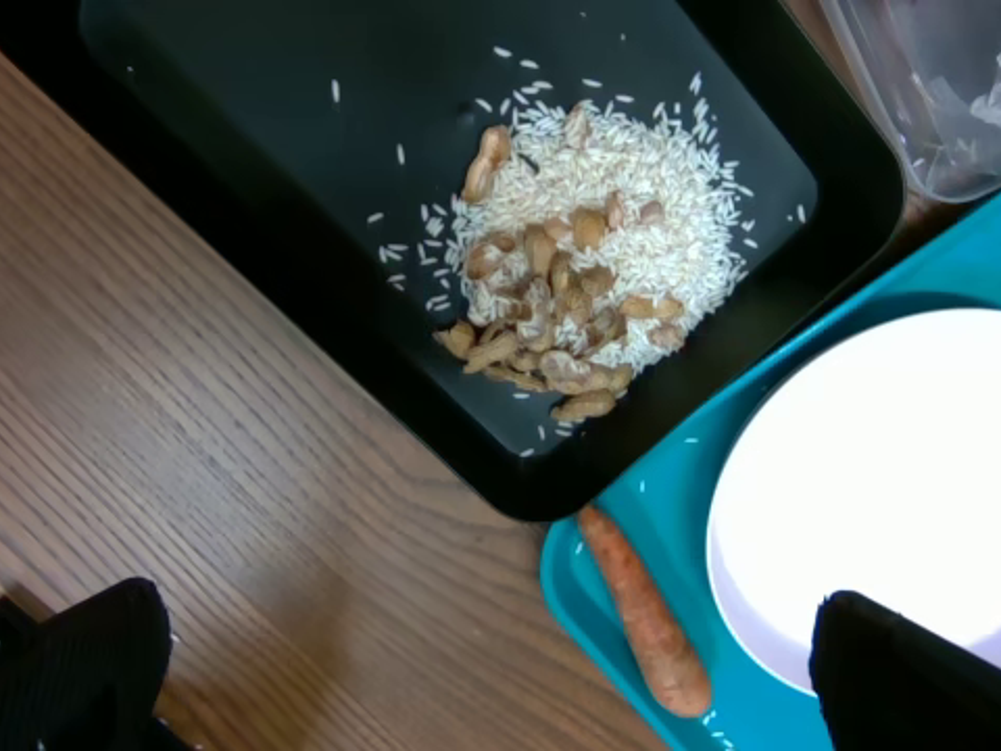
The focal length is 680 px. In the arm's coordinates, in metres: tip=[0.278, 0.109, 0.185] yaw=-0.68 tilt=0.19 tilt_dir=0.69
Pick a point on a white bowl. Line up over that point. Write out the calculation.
White bowl: at (937, 480)
Where the gripper would land: (472, 341)
Offset right in the picture ≈ 0.206 m
Offset up in the picture ≈ -0.064 m
Picture right, in the arm's axes = (cos(yaw), sin(yaw)) = (cos(-0.68), sin(-0.68)) = (0.778, -0.629)
Picture up, in the arm's axes = (-sin(yaw), cos(yaw)) = (0.629, 0.778)
Move = offset right · picture right + offset up · picture up = 0.206 · (0.778, -0.629) + (-0.064) · (0.629, 0.778) = (0.120, -0.179) m
New position = tip + move = (0.278, 0.109) + (0.120, -0.179) = (0.398, -0.070) m
Length of the move = √(0.120² + (-0.179)²) = 0.216 m
Already lined up (within 0.02 m)? 0.216 ≥ 0.02, so no
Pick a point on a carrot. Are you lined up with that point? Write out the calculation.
Carrot: at (678, 679)
Where the gripper would land: (472, 341)
Offset right in the picture ≈ 0.090 m
Offset up in the picture ≈ -0.147 m
Picture right, in the arm's axes = (cos(yaw), sin(yaw)) = (cos(-0.68), sin(-0.68)) = (0.778, -0.629)
Picture up, in the arm's axes = (-sin(yaw), cos(yaw)) = (0.629, 0.778)
Move = offset right · picture right + offset up · picture up = 0.090 · (0.778, -0.629) + (-0.147) · (0.629, 0.778) = (-0.022, -0.171) m
New position = tip + move = (0.278, 0.109) + (-0.022, -0.171) = (0.256, -0.062) m
Length of the move = √((-0.022)² + (-0.171)²) = 0.172 m
Lined up (within 0.02 m)? 0.172 ≥ 0.02, so no
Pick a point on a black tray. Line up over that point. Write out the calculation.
Black tray: at (190, 82)
Where the gripper would land: (472, 341)
Offset right in the picture ≈ -0.104 m
Offset up in the picture ≈ 0.096 m
Picture right, in the arm's axes = (cos(yaw), sin(yaw)) = (cos(-0.68), sin(-0.68)) = (0.778, -0.629)
Picture up, in the arm's axes = (-sin(yaw), cos(yaw)) = (0.629, 0.778)
Move = offset right · picture right + offset up · picture up = -0.104 · (0.778, -0.629) + 0.096 · (0.629, 0.778) = (-0.021, 0.140) m
New position = tip + move = (0.278, 0.109) + (-0.021, 0.140) = (0.257, 0.249) m
Length of the move = √((-0.021)² + 0.140²) = 0.142 m
Already lined up (within 0.02 m)? 0.142 ≥ 0.02, so no
